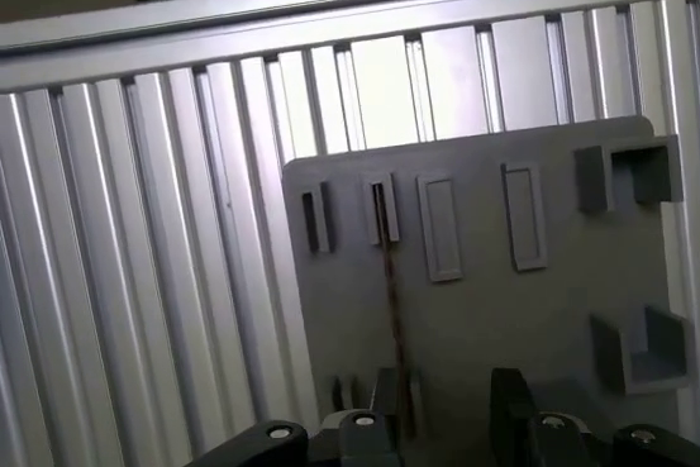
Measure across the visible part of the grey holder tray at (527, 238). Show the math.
Real size ≈ 20.5 cm
Edge pixels: (308, 345), (667, 298)
Size in pixels = √((667 − 308)² + (345 − 298)²) = 362 px
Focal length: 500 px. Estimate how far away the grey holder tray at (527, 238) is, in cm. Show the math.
Depth = focal length × real size ÷ size in pixels = 500 × 20.5 ÷ 362 = 28.3 cm
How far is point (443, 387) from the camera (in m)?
0.284
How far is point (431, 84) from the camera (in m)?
0.277
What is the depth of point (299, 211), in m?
0.258
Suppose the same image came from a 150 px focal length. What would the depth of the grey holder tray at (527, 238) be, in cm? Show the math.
Depth = focal length × real size ÷ size in pixels = 150 × 20.5 ÷ 362 = 8.5 cm
